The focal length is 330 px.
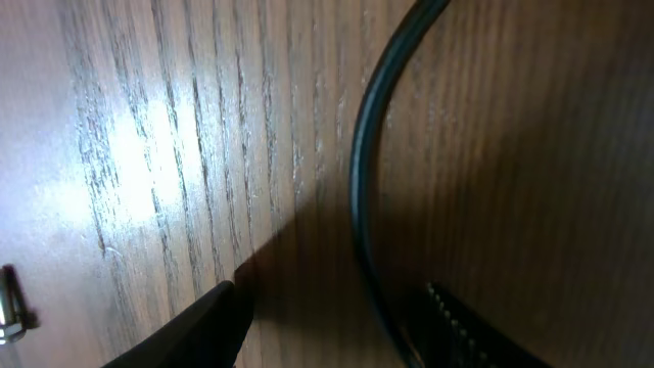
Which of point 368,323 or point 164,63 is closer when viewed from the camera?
point 164,63

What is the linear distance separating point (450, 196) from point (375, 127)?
0.03m

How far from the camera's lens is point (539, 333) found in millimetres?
100

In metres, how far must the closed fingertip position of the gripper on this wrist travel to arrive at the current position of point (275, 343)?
0.02

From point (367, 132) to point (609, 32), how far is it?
0.199 feet

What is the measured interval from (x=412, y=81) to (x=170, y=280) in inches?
3.43

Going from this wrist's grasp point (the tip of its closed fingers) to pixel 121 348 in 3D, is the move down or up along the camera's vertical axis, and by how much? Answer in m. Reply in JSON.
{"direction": "down", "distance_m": 0.018}

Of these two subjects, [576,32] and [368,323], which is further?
[368,323]

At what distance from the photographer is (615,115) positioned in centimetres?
8.2

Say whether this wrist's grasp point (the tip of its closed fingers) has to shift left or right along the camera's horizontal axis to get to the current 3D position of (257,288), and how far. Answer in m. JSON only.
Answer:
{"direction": "left", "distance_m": 0.020}

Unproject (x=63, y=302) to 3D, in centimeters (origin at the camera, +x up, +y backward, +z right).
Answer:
(-3.6, -9.9, -8.0)

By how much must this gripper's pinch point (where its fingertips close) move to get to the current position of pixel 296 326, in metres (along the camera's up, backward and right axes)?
(-0.010, -0.005, -0.009)

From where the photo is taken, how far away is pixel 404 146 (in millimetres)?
85

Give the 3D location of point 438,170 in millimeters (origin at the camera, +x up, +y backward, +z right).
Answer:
(4, -87, 28)

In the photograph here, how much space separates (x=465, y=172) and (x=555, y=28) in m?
0.04

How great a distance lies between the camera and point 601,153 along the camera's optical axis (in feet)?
0.28

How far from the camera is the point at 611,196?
0.288 feet

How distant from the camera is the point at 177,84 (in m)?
0.08

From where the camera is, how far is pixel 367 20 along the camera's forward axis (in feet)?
0.25

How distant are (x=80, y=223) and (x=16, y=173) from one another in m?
0.02

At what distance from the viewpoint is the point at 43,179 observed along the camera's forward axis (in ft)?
0.29

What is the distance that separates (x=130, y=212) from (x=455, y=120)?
0.09 m

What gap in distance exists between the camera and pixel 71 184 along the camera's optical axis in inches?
3.48

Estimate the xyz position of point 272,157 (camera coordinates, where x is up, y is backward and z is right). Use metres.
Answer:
(0.007, -0.086, -0.015)
